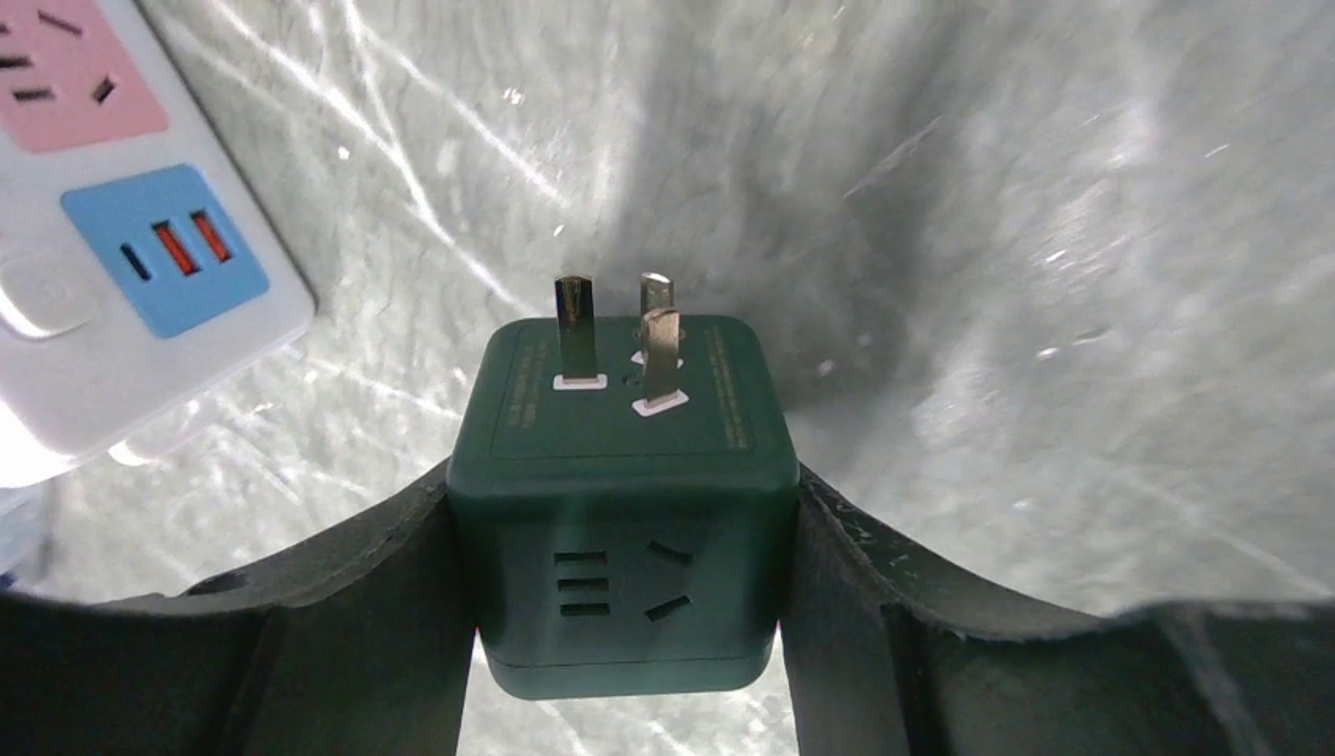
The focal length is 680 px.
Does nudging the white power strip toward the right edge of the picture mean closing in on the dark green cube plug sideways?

Yes

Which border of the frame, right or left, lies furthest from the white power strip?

Right

